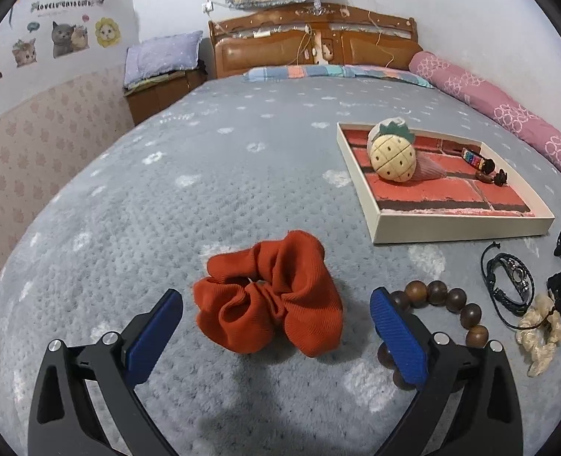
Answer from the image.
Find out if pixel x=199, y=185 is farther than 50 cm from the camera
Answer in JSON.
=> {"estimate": false}
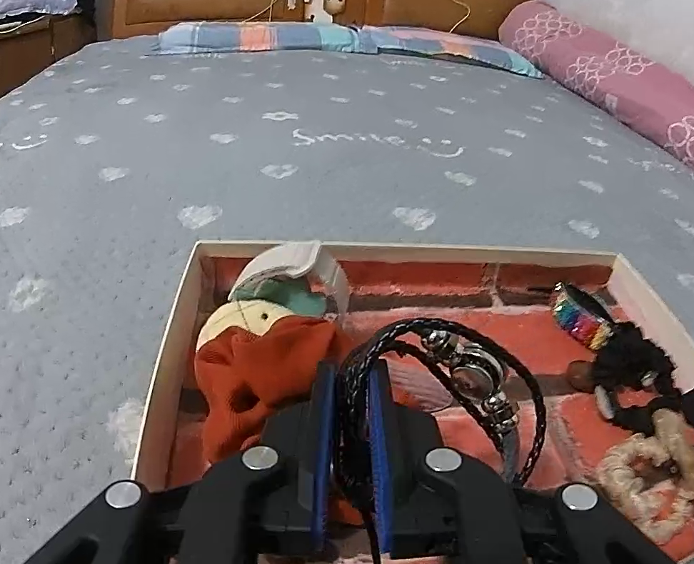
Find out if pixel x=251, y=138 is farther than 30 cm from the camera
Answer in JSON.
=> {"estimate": true}
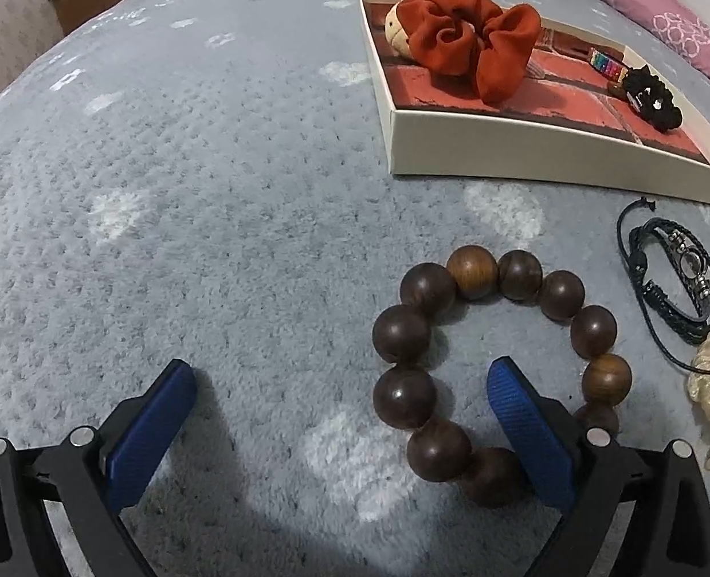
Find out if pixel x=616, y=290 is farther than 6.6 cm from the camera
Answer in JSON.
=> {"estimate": true}
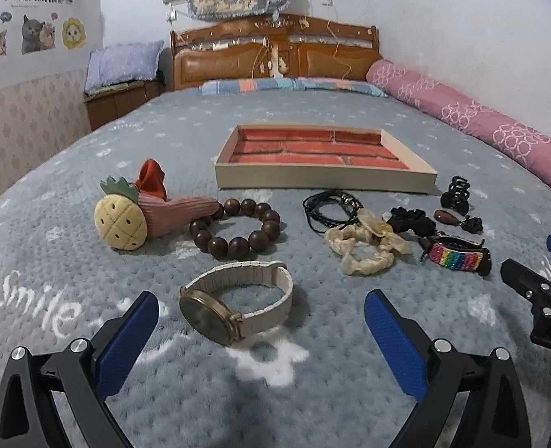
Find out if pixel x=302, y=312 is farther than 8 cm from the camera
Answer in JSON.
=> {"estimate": true}
